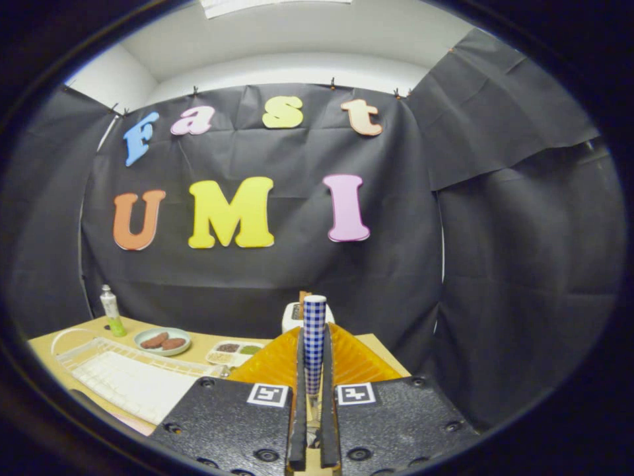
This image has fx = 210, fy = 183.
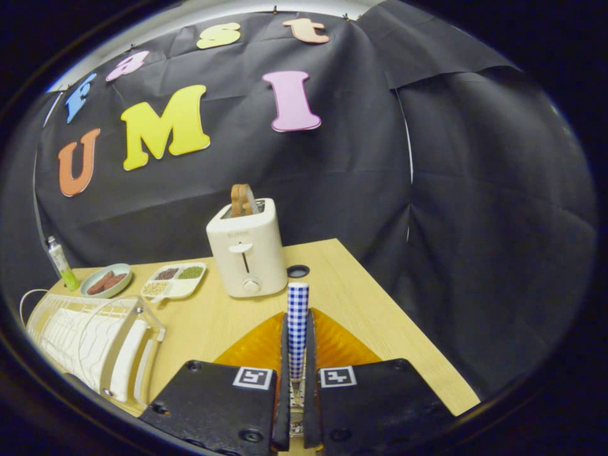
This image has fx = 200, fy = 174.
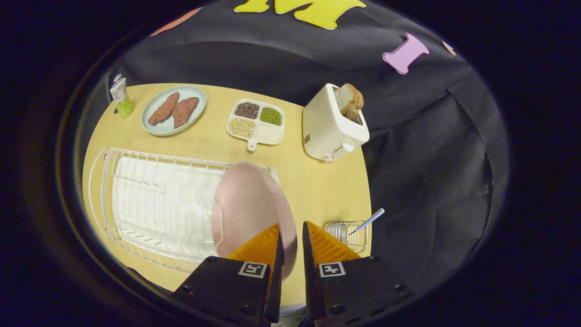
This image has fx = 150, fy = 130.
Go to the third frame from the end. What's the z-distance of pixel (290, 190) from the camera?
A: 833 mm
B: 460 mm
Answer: A
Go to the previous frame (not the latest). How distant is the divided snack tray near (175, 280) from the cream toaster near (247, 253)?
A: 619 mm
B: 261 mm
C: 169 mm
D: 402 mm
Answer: B
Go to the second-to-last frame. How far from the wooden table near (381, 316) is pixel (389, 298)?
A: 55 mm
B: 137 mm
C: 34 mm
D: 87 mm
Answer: A
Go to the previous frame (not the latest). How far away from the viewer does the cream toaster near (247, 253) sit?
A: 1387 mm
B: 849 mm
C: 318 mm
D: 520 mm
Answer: C
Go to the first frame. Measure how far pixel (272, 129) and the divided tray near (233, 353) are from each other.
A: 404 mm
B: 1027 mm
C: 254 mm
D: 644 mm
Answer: B
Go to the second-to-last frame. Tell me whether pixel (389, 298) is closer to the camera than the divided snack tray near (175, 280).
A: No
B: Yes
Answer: B
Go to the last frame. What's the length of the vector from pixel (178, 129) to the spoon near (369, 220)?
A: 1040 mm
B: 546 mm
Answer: B
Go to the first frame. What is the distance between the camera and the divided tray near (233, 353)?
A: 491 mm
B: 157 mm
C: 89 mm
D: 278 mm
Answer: A
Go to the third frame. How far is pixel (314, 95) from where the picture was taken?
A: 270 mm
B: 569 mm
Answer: B
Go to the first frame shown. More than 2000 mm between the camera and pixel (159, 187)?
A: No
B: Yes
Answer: A
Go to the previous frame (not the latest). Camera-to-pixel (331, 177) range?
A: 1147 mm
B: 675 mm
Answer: B
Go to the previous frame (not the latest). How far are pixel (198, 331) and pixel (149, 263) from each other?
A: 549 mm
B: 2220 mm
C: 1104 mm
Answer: A
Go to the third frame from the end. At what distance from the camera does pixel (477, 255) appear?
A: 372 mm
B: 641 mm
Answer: B
